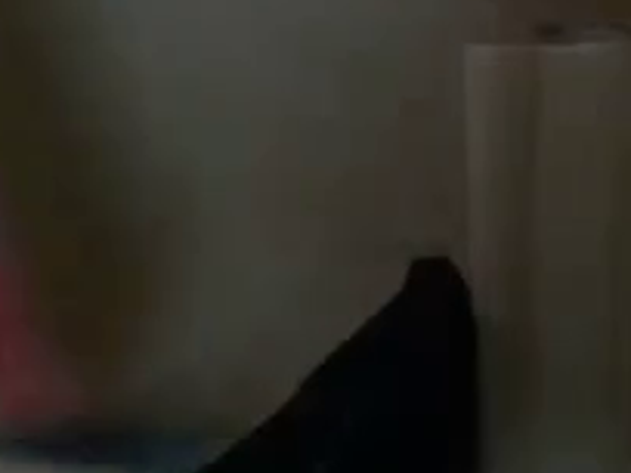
Guess how far the spot at (44,106) is from the lens. I need it in inches. Reply in plain English.
=> I'd say 5.8 in.
Now find how far the spot at (233,60) is from the spot at (131,122). I need it in inches. Reply in plain English.
=> approx 0.7 in
Give the depth of the spot at (131,122) relative to the camera. I need it in inches. Reply in plain English.
=> It's about 5.7 in away.
Distance of the spot at (233,60) from camera < 10 in?
=> Yes
From where this photo was taken, how far away is the spot at (109,41)? I need it in inches. Reply in plain English.
=> I'd estimate 5.6 in.
What's the distance from my viewpoint to the spot at (128,313)? I need it in inches. Reply in plain English.
=> 6.0 in, roughly.
Depth reading at the spot at (60,248)? I need it in inches. Reply in plain English.
=> 6.0 in, roughly.
